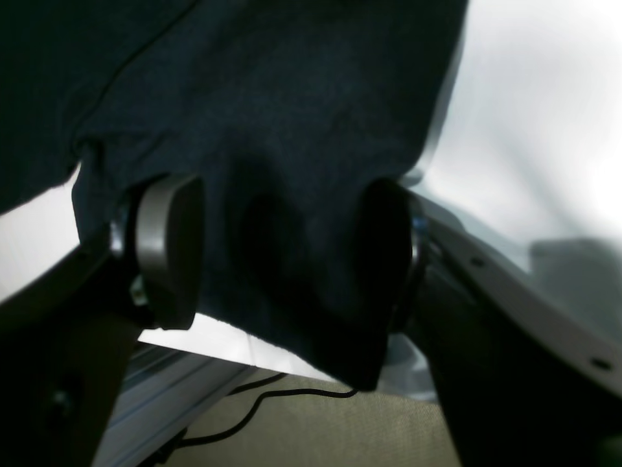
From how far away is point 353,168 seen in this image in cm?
10.3

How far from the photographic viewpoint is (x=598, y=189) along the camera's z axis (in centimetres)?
8.5

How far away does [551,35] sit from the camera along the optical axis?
0.272ft

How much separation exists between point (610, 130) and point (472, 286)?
4.8 centimetres

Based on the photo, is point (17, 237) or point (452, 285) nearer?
point (452, 285)

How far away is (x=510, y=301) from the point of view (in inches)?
2.54

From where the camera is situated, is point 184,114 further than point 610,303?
Yes

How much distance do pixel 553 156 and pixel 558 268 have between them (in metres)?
0.028

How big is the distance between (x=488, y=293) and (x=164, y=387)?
10.25 inches

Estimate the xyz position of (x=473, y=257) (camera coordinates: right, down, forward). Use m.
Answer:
(0.033, 0.005, 0.076)

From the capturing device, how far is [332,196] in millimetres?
107

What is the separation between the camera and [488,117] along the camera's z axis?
0.309 ft

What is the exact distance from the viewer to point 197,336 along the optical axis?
179 mm

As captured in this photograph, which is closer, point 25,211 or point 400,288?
point 400,288

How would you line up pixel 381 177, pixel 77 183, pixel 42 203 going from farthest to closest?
pixel 42 203
pixel 77 183
pixel 381 177

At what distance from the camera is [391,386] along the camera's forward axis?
4.51 inches

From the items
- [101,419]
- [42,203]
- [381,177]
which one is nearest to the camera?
[101,419]

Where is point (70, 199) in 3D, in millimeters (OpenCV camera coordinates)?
(-135, -19, 187)

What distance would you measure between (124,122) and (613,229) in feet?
0.547

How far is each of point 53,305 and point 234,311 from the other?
0.262 feet

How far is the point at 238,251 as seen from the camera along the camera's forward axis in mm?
128

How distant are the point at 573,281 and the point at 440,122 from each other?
0.167 feet

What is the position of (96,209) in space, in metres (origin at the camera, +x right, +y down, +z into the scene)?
(-0.106, -0.012, 0.166)
